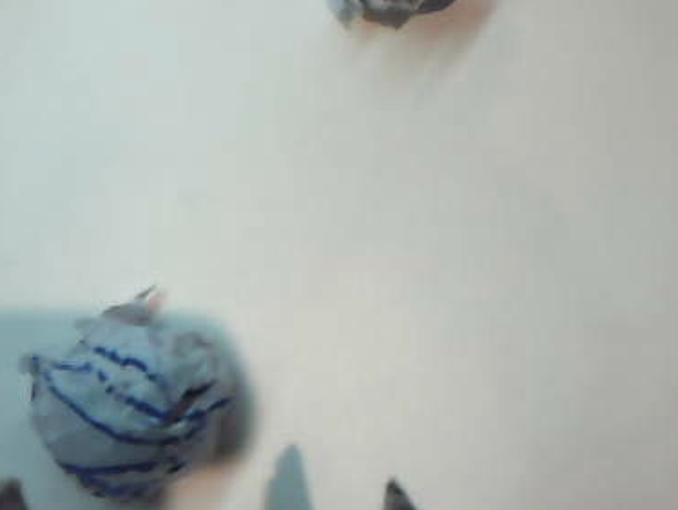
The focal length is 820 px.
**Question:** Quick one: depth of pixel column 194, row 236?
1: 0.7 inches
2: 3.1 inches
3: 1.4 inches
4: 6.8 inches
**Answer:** 4

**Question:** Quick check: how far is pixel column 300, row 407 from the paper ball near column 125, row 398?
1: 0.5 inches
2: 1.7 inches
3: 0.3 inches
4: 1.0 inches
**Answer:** 2

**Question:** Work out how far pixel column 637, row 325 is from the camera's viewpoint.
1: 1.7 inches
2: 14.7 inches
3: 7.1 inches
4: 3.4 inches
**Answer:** 3

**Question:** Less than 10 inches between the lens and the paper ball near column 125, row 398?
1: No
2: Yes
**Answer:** 2

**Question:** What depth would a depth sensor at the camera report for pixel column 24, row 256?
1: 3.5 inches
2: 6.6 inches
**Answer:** 2

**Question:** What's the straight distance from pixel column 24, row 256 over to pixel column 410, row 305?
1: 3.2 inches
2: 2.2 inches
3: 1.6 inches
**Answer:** 1

